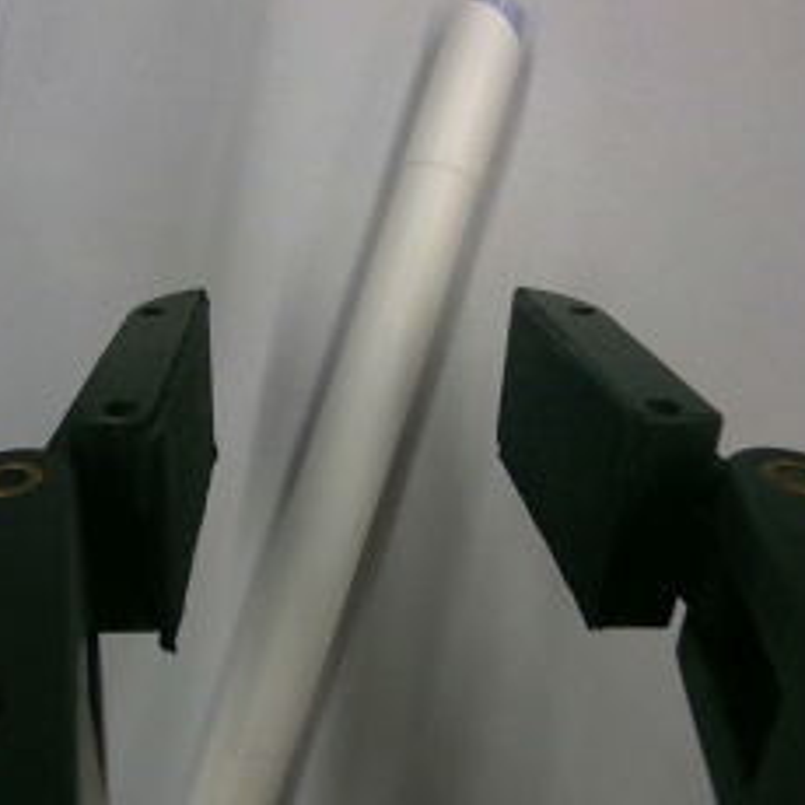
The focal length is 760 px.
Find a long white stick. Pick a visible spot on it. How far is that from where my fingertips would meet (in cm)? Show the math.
Where the fingertips would meet: pixel (375, 398), depth ≈ 11.2 cm
Long white stick: pixel (306, 575), depth ≈ 11.4 cm
Forward = object depth − fingertip depth = 11.4 − 11.2 = 0.2 cm
Right of the fingertips ≈ -1.0 cm
Down from the fingertips ≈ 2.7 cm
Distance = √(forward² + right² + down²) = √(0.2² + (-1.0)² + 2.7²) = 2.9 cm
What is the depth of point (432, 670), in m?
0.125
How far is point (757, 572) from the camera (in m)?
0.063
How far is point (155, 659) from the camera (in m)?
0.127
